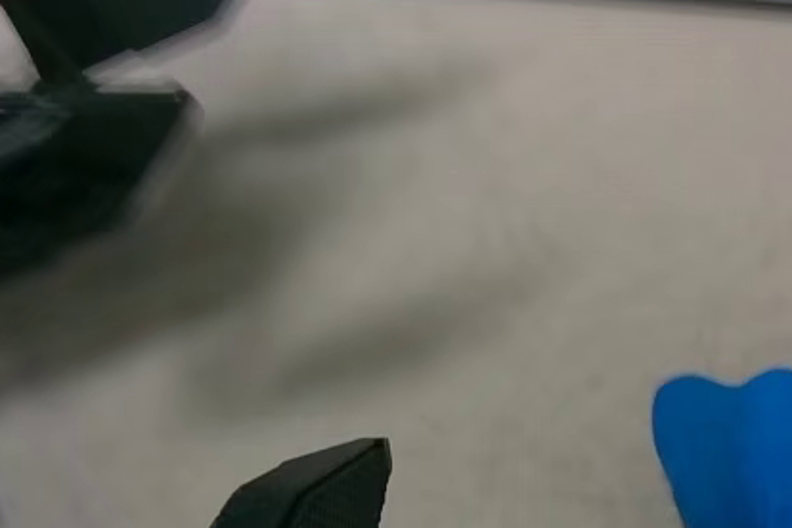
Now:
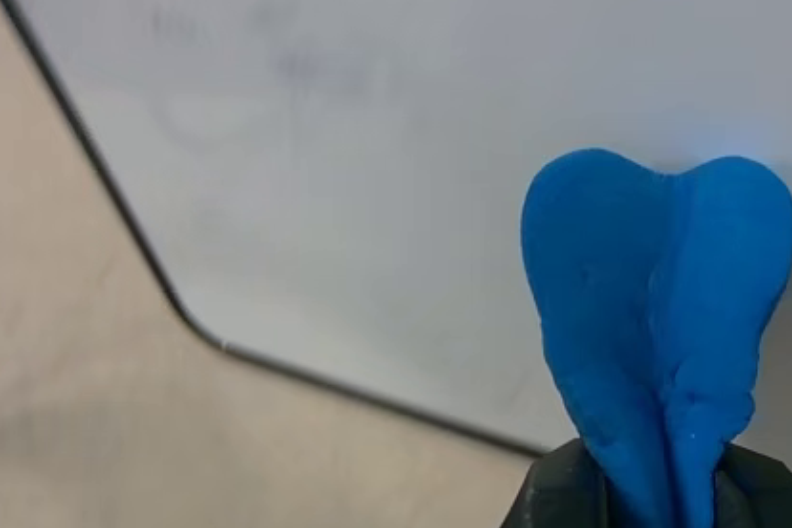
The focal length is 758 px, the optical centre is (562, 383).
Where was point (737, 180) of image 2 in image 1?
moved
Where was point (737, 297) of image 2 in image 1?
moved
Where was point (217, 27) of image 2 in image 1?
out of view
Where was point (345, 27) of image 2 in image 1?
out of view
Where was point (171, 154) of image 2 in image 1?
out of view
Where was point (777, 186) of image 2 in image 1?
moved
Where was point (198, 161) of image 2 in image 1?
out of view
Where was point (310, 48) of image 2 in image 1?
out of view
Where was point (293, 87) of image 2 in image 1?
out of view
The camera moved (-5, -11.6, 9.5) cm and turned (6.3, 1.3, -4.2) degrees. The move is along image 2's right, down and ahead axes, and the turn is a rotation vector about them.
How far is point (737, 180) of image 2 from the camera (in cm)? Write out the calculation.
In image 1: it moved, so can't triangulate
Depth: about 9.0 cm
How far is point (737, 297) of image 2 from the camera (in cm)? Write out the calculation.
In image 1: it moved, so can't triangulate
Depth: about 8.9 cm
